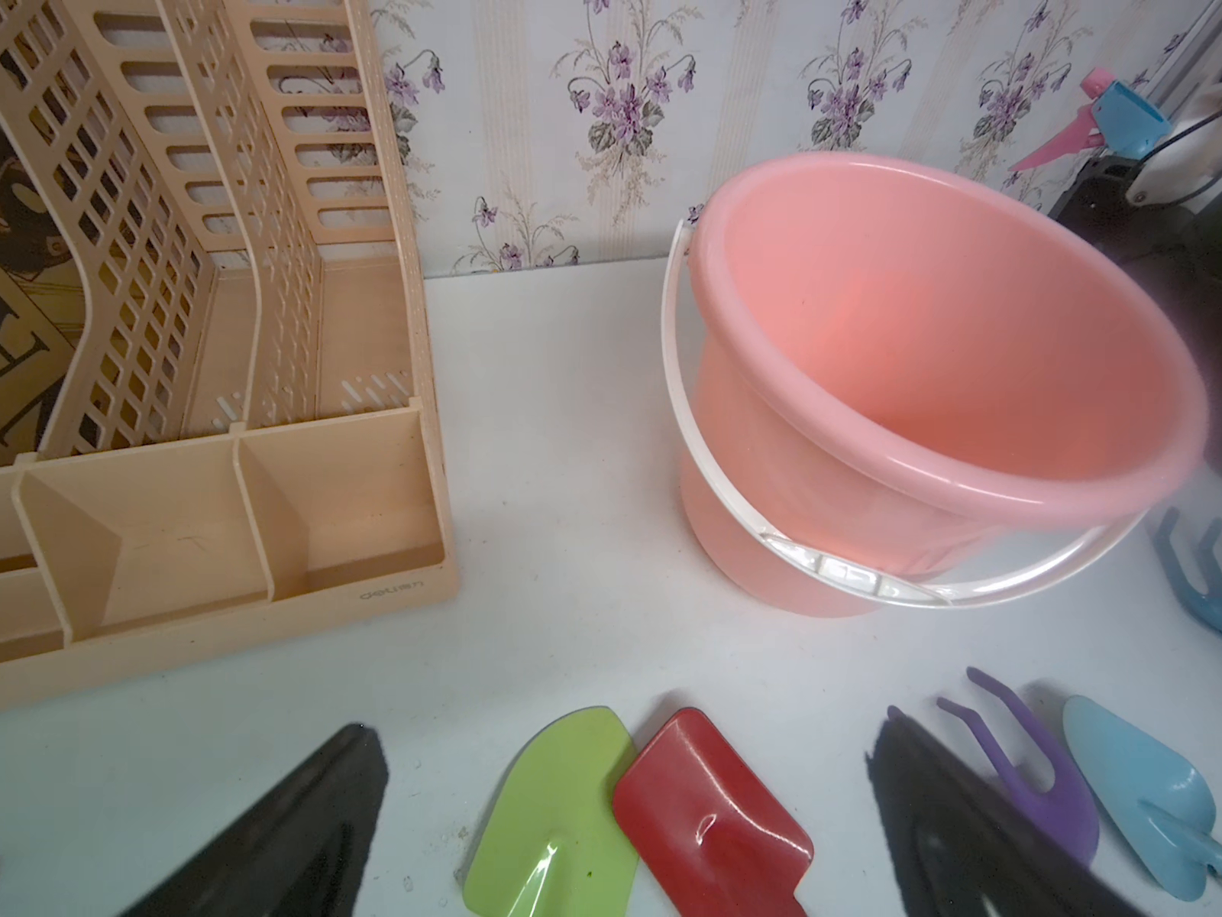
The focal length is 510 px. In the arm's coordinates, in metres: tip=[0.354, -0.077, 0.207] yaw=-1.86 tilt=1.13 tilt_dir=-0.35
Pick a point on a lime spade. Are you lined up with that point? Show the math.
Lime spade: pixel (550, 801)
Spot straight below the gripper: (584, 826)
Error right in the picture ≈ -0.017 m
Error up in the picture ≈ 0.009 m
Picture right, in the arm's axes = (cos(yaw), sin(yaw)) = (cos(-1.86), sin(-1.86)) = (-0.285, -0.958)
Picture up, in the arm's axes = (-sin(yaw), cos(yaw)) = (0.958, -0.285)
Move = error right × picture right + error up × picture up = -0.017 × (-0.285, -0.958) + 0.009 × (0.958, -0.285) = (0.013, 0.014) m
Goal = tip + move = (0.354, -0.077) + (0.013, 0.014) = (0.367, -0.063) m
Length of the move = √(0.013² + 0.014²) = 0.019 m
Lined up (within 0.02 m)? 0.019 < 0.02, so yes
